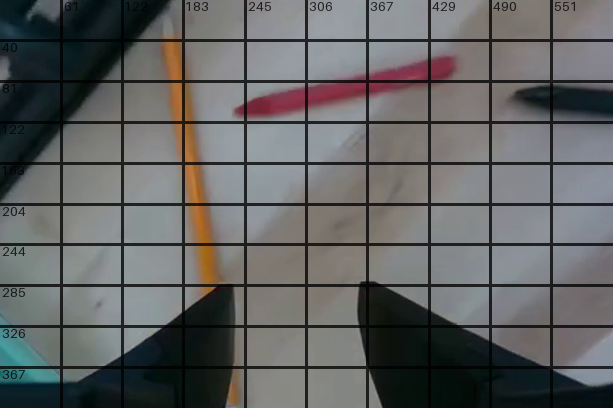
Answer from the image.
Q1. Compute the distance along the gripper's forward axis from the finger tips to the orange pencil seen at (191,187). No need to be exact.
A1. 7cm from the fingertips.

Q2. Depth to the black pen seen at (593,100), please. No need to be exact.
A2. 15cm or so.

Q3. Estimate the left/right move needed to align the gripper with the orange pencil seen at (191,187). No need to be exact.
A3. Close to 4cm left.

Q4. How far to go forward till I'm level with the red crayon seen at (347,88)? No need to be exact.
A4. About 8cm, forward only.

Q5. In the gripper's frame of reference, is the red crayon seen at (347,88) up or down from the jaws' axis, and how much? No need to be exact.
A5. A correction of 5cm up.

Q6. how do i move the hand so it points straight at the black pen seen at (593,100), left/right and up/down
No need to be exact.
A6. Roughly 12cm right and 5cm up.

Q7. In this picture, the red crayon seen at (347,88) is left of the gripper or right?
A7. Right, no doubt.

